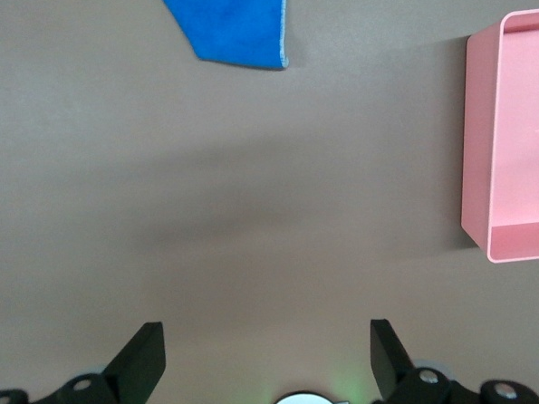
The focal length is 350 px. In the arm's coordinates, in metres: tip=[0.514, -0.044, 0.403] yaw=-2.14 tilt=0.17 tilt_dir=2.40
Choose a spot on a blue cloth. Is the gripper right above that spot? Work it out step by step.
Blue cloth: at (231, 20)
Spot straight below the gripper: (289, 165)
Error right in the picture ≈ -0.077 m
Error up in the picture ≈ 0.206 m
Picture right, in the arm's axes = (cos(yaw), sin(yaw)) = (cos(-2.14), sin(-2.14)) = (-0.539, -0.842)
Picture up, in the arm's axes = (-sin(yaw), cos(yaw)) = (0.842, -0.539)
Move = error right · picture right + error up · picture up = -0.077 · (-0.539, -0.842) + 0.206 · (0.842, -0.539) = (0.215, -0.046) m
Goal = tip + move = (0.514, -0.044) + (0.215, -0.046) = (0.729, -0.090) m
Distance to move = √(0.215² + (-0.046)²) = 0.220 m
Lined up (within 0.02 m)? 0.220 ≥ 0.02, so no
